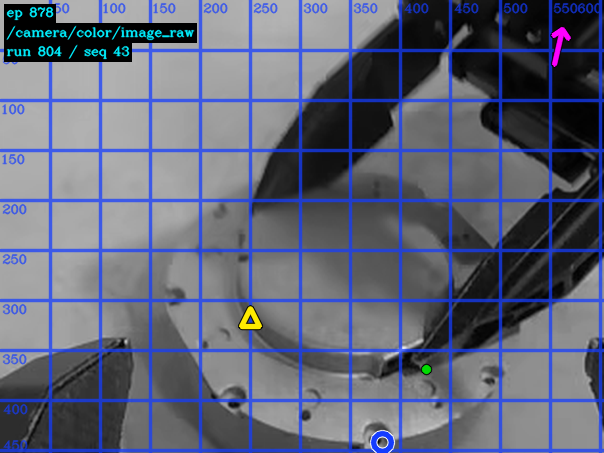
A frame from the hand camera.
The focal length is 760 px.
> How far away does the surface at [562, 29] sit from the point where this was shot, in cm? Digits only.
17.2
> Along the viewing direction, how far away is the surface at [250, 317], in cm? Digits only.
18.6
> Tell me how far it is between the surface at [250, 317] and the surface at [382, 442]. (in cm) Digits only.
4.5
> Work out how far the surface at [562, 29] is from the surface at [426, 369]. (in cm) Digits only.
8.2
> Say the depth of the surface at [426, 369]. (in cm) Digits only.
17.8
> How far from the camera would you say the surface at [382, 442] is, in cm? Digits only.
16.7
